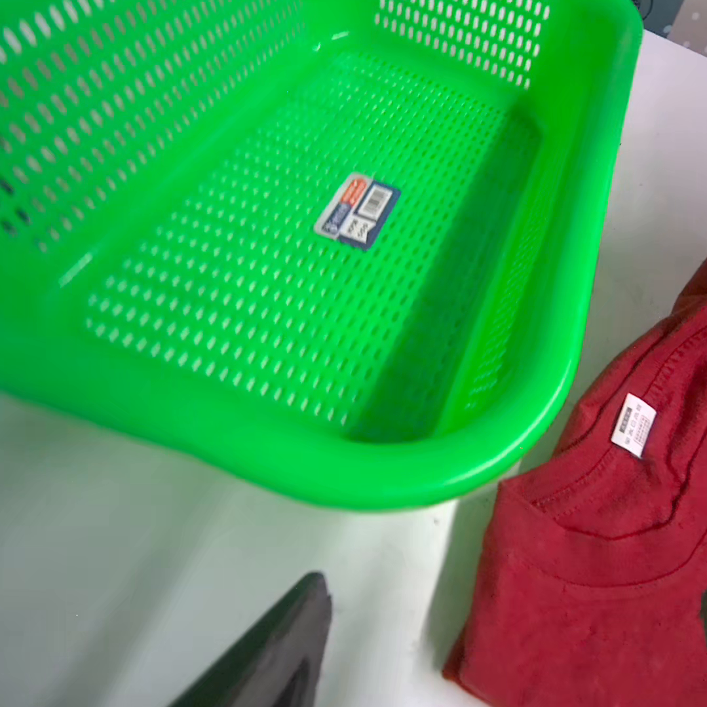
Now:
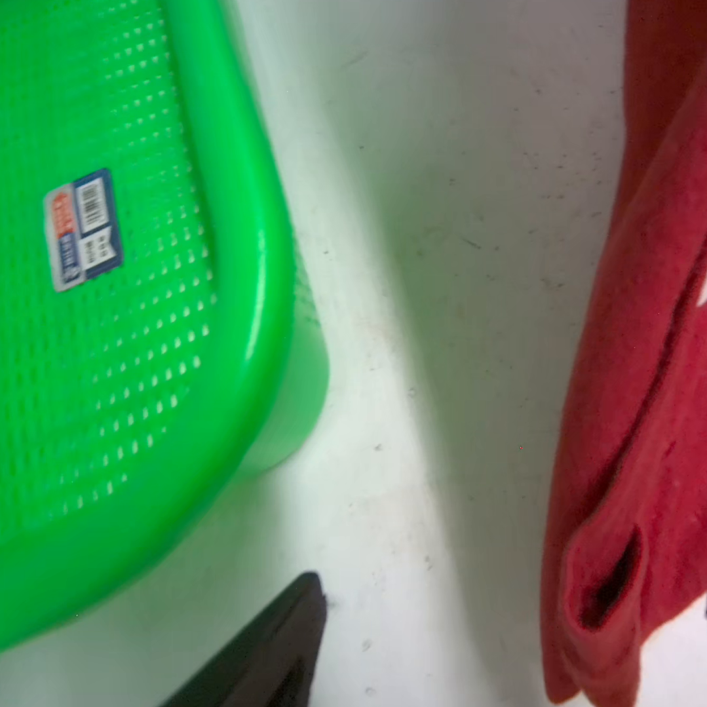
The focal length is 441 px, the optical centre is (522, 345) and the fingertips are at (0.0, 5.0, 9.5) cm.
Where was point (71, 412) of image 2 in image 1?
[254, 306]
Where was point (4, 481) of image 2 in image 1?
[167, 308]
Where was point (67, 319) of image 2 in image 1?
[306, 252]
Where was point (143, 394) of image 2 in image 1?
[310, 338]
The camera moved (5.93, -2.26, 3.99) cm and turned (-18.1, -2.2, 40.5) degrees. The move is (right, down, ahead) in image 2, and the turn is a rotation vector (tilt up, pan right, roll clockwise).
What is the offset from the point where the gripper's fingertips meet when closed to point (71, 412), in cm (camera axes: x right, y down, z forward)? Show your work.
Same point in image 1: (254, 306)
Lens distortion: small
Corrected for the turn = (254, 306) rotated by (18.1, 2.2, -40.5) degrees = (265, 355)
Parallax in x = 265 - 71 = 194 px
Pixels from centre = 265 - 522 = -257 px
Depth = (focal length * move right - pixels from centre * move ahead) / parallax = (441 * 5.93 - (-257) * 3.99) / 194 = (2615.13 - (-1025.43)) / 194 = 3640.56 / 194 = 18.8 cm
Right of the camera: about -19.3 cm
Down from the camera: about 2.7 cm
Offset = (right, down, depth) - fingertips = (-19.3, 2.7, 18.8) - (0.0, 5.0, 9.5) = (-19.3, -2.3, 9.3) cm
Would closing now pinch that exact spot? no
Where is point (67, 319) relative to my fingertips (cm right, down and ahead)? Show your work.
Same point in image 1: (306, 252)
Lens distortion: small
Corrected for the turn = (306, 252) rotated by (18.1, 2.2, -40.5) degrees = (256, 281)
Parallax in x = 256 - 67 = 189 px
Pixels from centre = 256 - 522 = -266 px
Depth = (focal length * move right - pixels from centre * move ahead) / parallax = (441 * 5.93 - (-266) * 3.99) / 189 = (2615.13 - (-1061.34)) / 189 = 3676.47 / 189 = 19.5 cm
Right of the camera = (x - centre x) * depth / focal length = (67 - 522) * 19.5 / 441 = -20.1 cm
Down from the camera = (y - centre y) * depth / focal length = (319 - 345) * 19.5 / 441 = -1.1 cm
Offset = (right, down, depth) - fingertips = (-20.1, -1.1, 19.5) - (0.0, 5.0, 9.5) = (-20.1, -6.1, 10.0) cm
Would closing now pinch that exact spot? no
